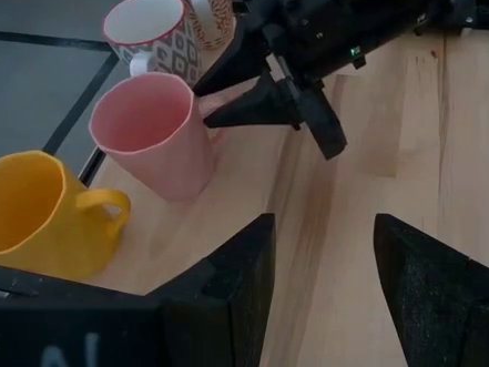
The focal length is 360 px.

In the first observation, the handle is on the left.
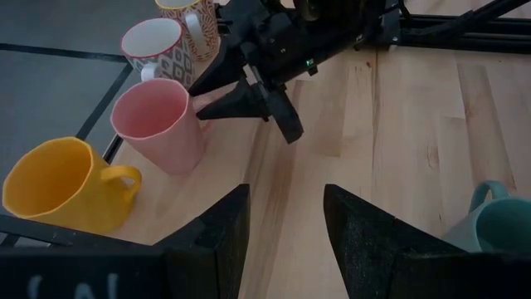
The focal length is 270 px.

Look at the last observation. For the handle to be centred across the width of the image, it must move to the right.
